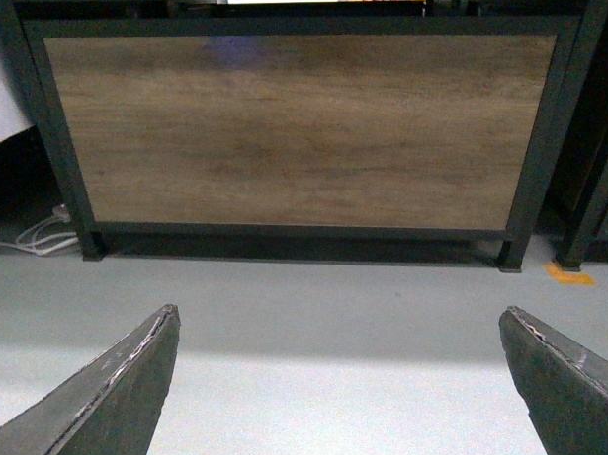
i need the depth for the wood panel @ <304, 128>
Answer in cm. approx. 81.0 cm
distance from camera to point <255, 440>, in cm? approx. 59.7 cm
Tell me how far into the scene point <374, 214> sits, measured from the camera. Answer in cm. approx. 90.7 cm
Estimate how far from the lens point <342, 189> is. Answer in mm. approx. 879 mm
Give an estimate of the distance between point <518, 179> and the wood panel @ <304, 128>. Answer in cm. approx. 47.1 cm
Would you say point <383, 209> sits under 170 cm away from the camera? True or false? true
